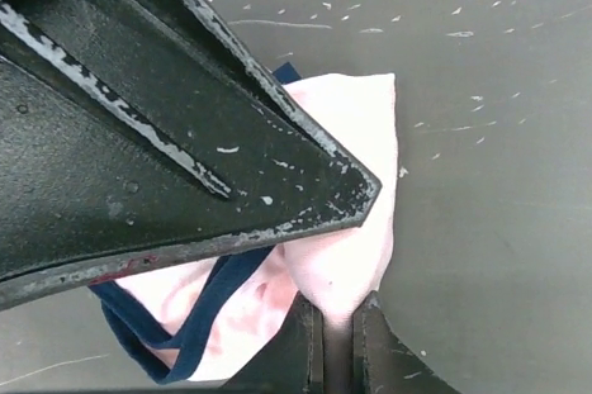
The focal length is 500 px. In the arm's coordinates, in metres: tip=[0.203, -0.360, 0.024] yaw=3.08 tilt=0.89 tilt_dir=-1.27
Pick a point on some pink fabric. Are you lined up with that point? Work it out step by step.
Pink fabric: at (337, 266)
Going straight down, the gripper lands at: (354, 298)
Offset right in the picture ≈ 0.011 m (as if seen from straight overhead; perspective puts the point's pixel left of the landing spot)
Offset up in the picture ≈ 0.015 m
Picture right, in the arm's axes = (cos(yaw), sin(yaw)) = (cos(3.08), sin(3.08)) = (-0.998, 0.062)
Picture up, in the arm's axes = (-sin(yaw), cos(yaw)) = (-0.062, -0.998)
Move = offset right × picture right + offset up × picture up = 0.011 × (-0.998, 0.062) + 0.015 × (-0.062, -0.998) = (-0.012, -0.014) m
New position = tip + move = (0.203, -0.360) + (-0.012, -0.014) = (0.191, -0.374) m
Distance to move = √((-0.012)² + (-0.014)²) = 0.018 m
Lined up (within 0.02 m)? 0.018 < 0.02, so yes
